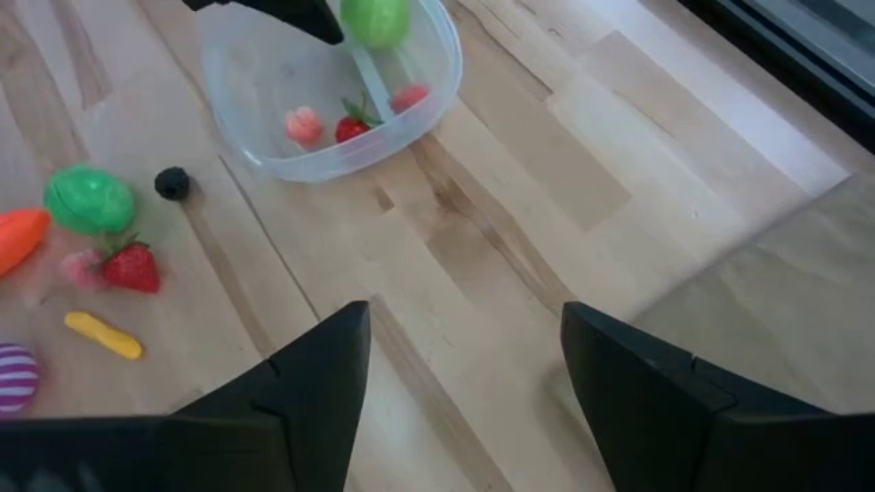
<question>Exchanging the dark berry with the orange carrot, does the orange carrot travel toward the image's left or right side?</question>
<answer>right</answer>
<question>Would it be false to say the orange carrot is to the left of the dark berry from the camera's view?</question>
<answer>no</answer>
<question>Starting from the middle of the photo, should the arm slide left or right to touch the red strawberry at (129, 271)?</question>
<answer>left</answer>
<question>Pulling the red strawberry at (129, 271) toward the side edge of the photo it's closest to: right or left?</question>
<answer>left</answer>
